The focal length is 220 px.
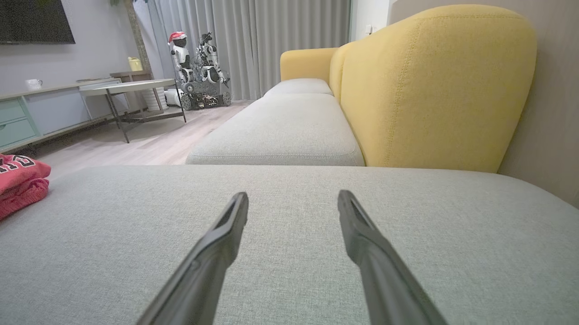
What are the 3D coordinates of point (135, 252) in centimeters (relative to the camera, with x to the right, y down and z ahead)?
(-18.6, 8.6, 26.6)

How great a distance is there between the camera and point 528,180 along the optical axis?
477 mm

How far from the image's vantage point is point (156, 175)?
46.2 cm

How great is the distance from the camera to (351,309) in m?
0.198

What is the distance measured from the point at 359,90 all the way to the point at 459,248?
69.9cm

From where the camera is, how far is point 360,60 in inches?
34.17

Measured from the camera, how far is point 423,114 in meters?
0.496

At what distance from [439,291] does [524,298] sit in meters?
0.078

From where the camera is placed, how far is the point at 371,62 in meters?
0.675

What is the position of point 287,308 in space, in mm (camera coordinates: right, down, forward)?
(-2, 116, 201)

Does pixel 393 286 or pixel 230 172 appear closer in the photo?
pixel 393 286

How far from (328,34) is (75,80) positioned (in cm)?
318.7

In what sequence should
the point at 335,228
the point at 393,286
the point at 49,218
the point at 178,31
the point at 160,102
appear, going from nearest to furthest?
the point at 393,286
the point at 335,228
the point at 49,218
the point at 160,102
the point at 178,31

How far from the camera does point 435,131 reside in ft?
1.663

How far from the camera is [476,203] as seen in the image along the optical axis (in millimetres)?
327

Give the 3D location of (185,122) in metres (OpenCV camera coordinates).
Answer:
(-1.180, -0.666, 2.505)

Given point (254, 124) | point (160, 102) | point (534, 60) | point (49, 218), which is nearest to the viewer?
point (49, 218)

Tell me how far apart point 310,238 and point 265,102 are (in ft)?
3.709

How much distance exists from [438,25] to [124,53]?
12.413 feet

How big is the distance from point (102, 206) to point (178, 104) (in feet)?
11.225

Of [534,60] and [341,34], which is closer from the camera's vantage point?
[534,60]

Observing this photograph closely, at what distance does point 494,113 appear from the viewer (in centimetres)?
47.3
